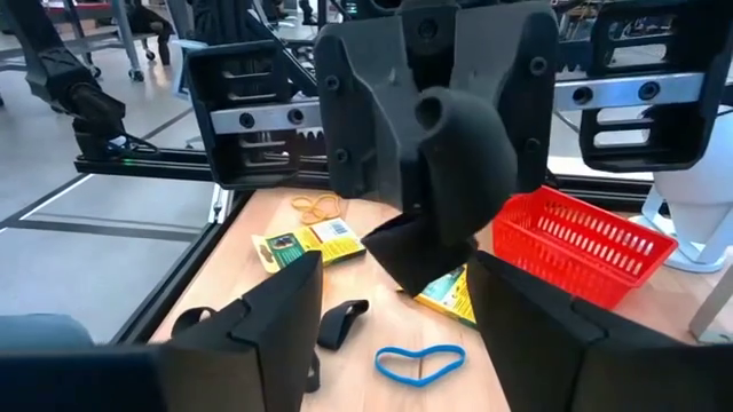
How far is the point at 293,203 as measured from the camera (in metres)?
0.518

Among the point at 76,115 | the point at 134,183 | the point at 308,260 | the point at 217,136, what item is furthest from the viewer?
the point at 134,183

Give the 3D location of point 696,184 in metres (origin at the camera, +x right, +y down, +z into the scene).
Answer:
(0.342, -0.020, 0.379)

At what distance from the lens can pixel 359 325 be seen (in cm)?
33.7

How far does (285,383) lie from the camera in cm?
7.2

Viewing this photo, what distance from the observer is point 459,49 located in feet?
0.347

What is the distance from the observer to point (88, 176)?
2309 millimetres

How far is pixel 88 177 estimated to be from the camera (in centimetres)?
229.5

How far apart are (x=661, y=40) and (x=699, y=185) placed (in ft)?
1.158

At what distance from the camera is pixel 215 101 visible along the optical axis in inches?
5.80

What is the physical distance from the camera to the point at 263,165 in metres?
0.162

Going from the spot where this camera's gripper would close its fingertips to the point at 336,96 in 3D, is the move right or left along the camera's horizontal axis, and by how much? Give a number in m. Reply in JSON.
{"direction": "left", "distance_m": 0.020}

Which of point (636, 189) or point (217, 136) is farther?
point (636, 189)

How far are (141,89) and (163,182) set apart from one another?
6.244ft

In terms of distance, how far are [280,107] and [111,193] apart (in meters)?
2.437

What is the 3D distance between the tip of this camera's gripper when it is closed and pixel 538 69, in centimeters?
7.2

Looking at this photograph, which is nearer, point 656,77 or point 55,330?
point 656,77

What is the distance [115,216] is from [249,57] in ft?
7.140

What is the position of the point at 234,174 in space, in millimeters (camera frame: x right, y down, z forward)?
(-56, -13, 160)

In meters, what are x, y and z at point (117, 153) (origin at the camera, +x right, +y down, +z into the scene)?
(-0.389, -0.079, 0.579)

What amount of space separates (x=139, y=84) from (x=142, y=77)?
256mm

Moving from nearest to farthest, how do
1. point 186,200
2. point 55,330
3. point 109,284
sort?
point 55,330 → point 109,284 → point 186,200

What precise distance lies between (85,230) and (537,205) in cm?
207.2

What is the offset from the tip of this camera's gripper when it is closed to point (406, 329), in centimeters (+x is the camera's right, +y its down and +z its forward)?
(2.6, 9.4, 22.6)

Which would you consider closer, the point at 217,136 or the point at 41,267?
the point at 217,136

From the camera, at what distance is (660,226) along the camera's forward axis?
46.9 centimetres

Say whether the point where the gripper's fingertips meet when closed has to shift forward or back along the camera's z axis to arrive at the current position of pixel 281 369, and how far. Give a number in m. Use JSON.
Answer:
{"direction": "back", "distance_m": 0.040}
